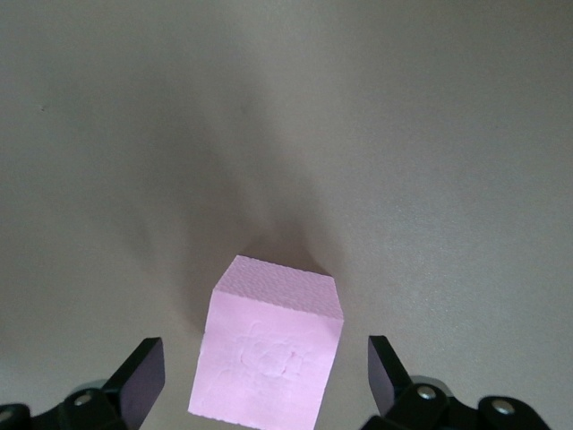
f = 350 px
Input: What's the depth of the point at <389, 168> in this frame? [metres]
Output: 0.201 metres
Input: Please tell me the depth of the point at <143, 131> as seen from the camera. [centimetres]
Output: 20.3 centimetres
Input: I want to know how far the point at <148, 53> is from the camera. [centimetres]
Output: 19.7 centimetres
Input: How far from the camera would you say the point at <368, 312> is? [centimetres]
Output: 21.4 centimetres
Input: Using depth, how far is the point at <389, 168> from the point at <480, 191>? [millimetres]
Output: 55 millimetres
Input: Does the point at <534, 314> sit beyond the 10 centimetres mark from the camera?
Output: yes
